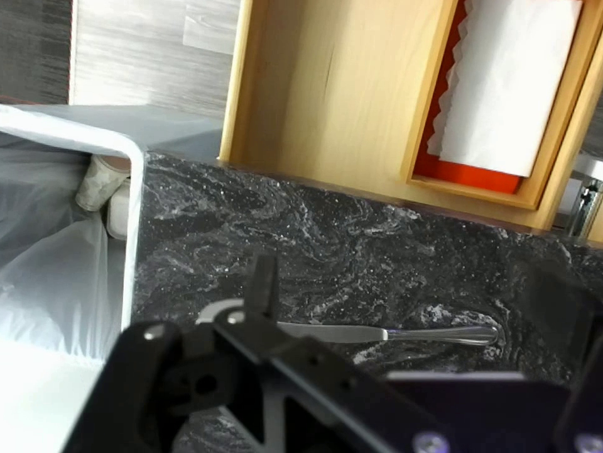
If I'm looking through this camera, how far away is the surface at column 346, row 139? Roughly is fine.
57 cm.
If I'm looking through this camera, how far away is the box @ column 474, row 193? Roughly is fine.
53 cm.
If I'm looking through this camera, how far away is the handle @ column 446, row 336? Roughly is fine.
47 cm.
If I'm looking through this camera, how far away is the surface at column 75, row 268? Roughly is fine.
96 cm.
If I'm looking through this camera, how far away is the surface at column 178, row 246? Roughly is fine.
48 cm.
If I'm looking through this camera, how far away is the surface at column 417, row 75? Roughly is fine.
54 cm.
